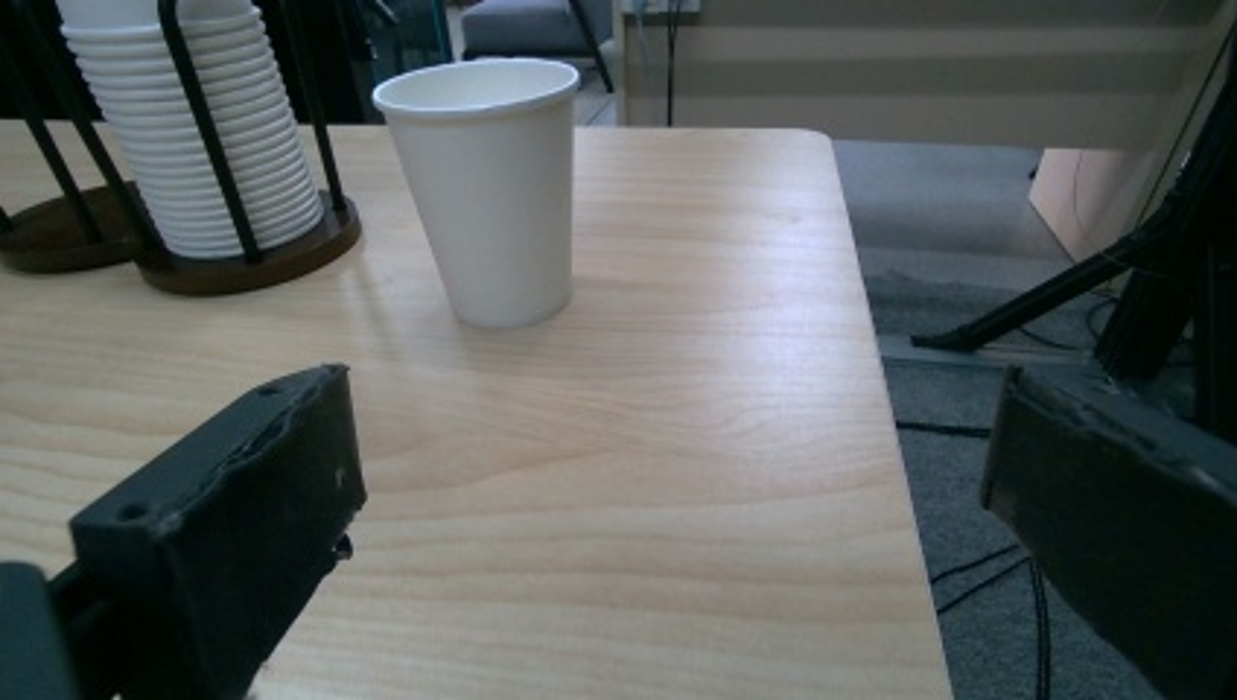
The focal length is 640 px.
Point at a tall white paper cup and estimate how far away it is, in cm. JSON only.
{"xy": [479, 112], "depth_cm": 20.1}
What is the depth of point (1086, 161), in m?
1.587
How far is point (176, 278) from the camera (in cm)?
28.9
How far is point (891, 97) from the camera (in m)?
1.359
